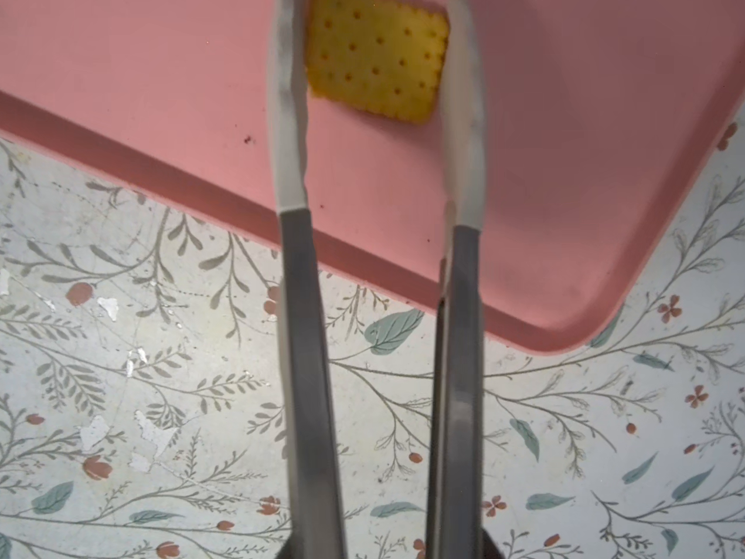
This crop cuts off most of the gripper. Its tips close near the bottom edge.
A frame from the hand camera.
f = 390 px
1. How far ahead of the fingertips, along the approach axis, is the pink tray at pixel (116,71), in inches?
about 3.5 in
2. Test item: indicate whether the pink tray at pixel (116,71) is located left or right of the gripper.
left
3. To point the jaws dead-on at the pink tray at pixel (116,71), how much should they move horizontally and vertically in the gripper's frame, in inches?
3.7 in left / 3.9 in up
